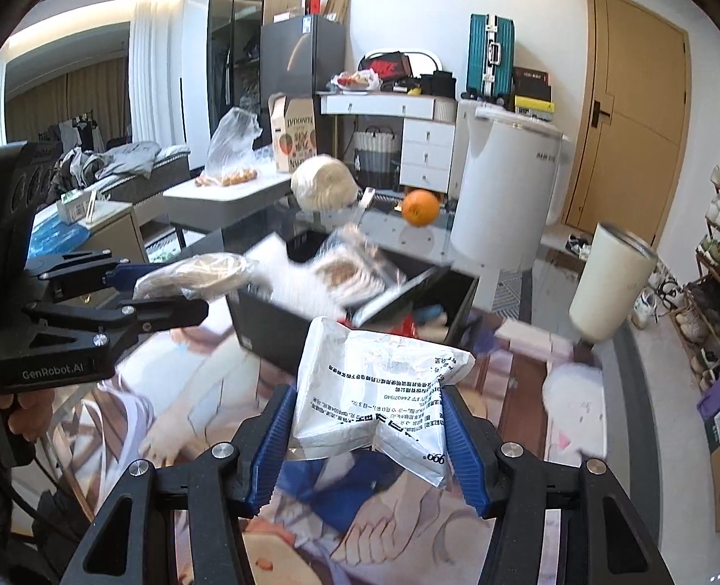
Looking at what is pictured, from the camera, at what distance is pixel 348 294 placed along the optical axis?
0.240m

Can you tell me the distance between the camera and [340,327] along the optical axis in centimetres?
14.7

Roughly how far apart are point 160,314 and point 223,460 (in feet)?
0.326

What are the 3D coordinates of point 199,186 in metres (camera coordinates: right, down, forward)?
(-0.696, -0.474, 1.132)

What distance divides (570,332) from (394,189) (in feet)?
6.635

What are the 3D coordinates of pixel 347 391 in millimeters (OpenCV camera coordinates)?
(-5, 41, 122)

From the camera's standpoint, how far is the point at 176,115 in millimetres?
2536

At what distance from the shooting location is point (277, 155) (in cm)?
118.4

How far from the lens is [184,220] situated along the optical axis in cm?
114.5

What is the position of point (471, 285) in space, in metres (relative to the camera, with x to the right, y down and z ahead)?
(0.090, -0.007, 0.233)

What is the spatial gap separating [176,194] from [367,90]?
1469 millimetres

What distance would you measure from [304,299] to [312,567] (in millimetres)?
178

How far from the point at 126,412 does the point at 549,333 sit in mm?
437

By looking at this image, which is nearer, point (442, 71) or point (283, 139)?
point (283, 139)

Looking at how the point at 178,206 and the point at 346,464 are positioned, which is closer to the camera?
the point at 346,464

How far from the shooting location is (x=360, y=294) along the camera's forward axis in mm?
242

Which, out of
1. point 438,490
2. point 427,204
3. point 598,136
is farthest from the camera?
point 598,136

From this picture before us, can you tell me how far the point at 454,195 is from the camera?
74.99 inches

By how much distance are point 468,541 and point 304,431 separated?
5.32 inches

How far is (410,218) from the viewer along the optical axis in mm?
490

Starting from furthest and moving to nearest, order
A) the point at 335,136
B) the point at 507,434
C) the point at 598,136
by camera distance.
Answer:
1. the point at 335,136
2. the point at 598,136
3. the point at 507,434

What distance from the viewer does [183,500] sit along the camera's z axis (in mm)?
56

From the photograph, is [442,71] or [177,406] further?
[442,71]
